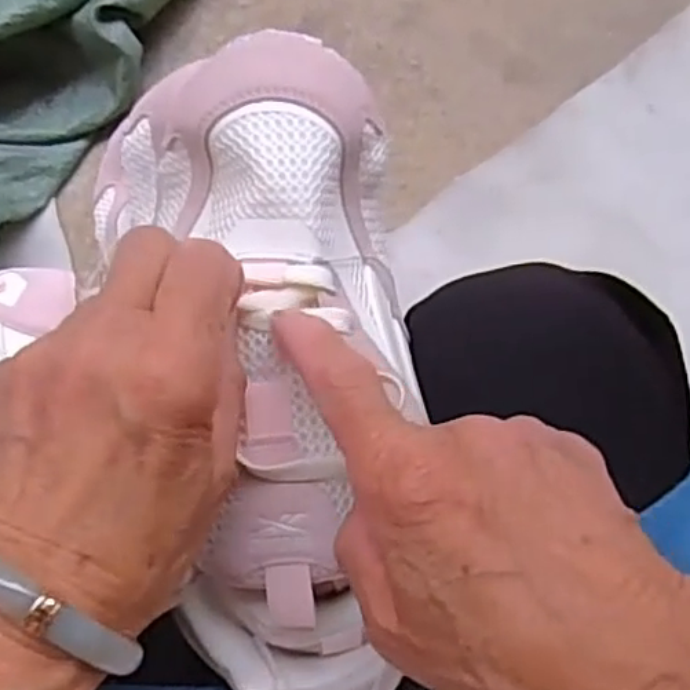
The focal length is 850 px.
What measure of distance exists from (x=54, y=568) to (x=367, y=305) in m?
0.148

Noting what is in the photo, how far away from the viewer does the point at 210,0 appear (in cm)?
82.9

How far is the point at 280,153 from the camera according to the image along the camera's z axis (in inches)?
11.51

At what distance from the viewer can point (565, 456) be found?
24.0cm

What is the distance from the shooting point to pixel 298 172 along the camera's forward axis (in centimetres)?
29.2

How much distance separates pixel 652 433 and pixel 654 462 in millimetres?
12

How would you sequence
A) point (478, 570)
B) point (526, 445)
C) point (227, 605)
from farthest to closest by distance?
point (227, 605), point (526, 445), point (478, 570)

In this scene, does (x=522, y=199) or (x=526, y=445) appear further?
(x=522, y=199)

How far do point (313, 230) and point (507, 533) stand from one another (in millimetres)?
128

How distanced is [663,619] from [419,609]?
5.9 centimetres

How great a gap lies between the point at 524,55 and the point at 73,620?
0.755 meters

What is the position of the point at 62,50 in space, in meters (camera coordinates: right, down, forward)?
(-0.265, -0.277, 0.790)

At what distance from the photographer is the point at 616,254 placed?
2.569 ft

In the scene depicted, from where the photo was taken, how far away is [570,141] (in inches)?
31.63

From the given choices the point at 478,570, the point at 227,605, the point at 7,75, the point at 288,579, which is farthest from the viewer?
the point at 7,75

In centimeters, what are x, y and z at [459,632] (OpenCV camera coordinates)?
(2.9, 7.2, 21.3)

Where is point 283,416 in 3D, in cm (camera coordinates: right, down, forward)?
(-2.1, 2.4, 28.4)

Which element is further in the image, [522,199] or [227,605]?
[522,199]

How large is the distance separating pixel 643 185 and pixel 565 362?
0.528 m

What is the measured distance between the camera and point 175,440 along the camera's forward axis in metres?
0.222

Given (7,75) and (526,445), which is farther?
(7,75)

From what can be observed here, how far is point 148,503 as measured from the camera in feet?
0.721

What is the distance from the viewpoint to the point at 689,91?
819 mm
